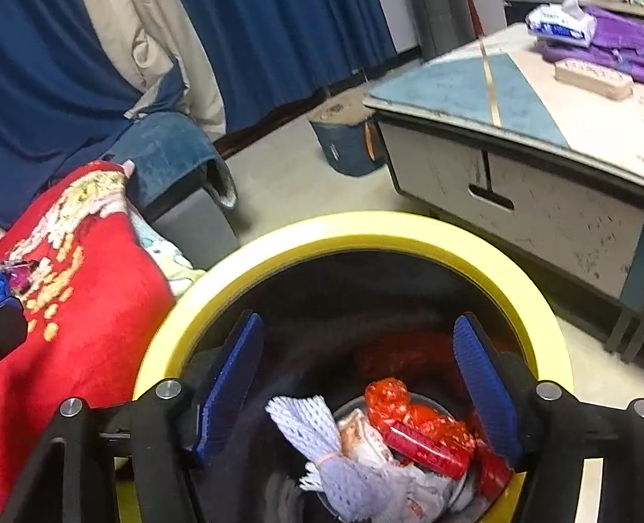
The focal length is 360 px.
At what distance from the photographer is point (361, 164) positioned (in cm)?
127.1

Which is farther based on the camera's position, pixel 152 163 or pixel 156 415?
pixel 152 163

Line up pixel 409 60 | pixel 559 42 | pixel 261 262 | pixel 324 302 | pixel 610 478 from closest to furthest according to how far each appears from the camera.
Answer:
pixel 610 478 < pixel 261 262 < pixel 324 302 < pixel 559 42 < pixel 409 60

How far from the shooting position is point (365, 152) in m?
1.230

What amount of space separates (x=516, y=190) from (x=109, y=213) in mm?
577

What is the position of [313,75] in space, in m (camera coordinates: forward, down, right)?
(1.869, -1.070, -0.068)

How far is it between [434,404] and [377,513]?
0.155 meters

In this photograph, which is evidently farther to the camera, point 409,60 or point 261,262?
point 409,60

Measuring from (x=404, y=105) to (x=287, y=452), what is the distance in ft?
2.021

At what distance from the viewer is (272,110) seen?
1887mm

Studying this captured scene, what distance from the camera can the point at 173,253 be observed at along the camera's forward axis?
0.950 feet

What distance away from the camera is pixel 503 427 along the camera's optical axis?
7.0 cm

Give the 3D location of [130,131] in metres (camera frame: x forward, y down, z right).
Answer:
(1.295, -0.529, -0.832)

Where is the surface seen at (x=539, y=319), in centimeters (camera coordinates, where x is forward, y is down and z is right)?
(17.1, 3.5, 12.0)

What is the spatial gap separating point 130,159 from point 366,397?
981 millimetres

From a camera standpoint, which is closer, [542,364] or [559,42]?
[542,364]

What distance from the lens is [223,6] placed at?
1432 millimetres

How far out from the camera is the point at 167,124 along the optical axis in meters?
1.114

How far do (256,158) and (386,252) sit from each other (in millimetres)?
1649

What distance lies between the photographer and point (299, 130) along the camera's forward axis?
1842mm

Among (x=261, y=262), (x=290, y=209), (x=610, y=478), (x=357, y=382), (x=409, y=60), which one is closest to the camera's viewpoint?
(x=610, y=478)

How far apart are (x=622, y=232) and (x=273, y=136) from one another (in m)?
1.821

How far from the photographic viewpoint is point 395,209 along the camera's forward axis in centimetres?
109.8
